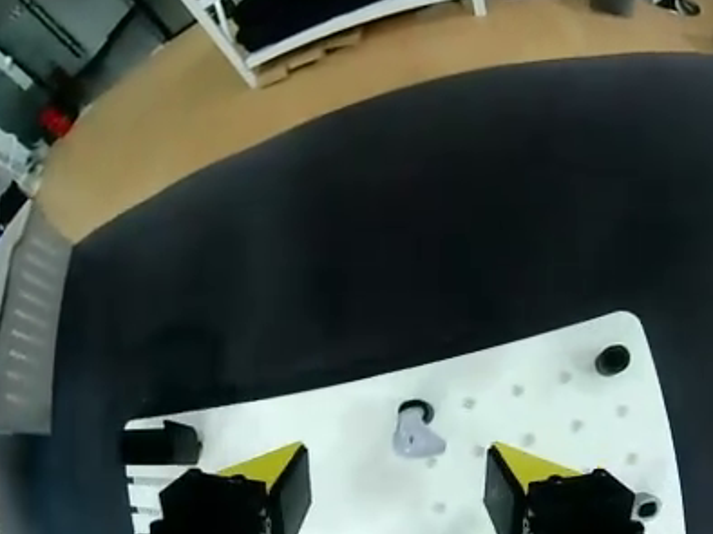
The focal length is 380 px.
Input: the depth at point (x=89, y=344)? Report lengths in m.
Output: 0.272
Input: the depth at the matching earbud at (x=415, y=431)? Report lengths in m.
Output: 0.114
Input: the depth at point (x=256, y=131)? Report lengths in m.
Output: 1.560
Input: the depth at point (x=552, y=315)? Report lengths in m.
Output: 0.146
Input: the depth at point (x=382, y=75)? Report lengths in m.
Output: 1.418
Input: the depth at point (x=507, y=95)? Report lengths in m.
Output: 0.206
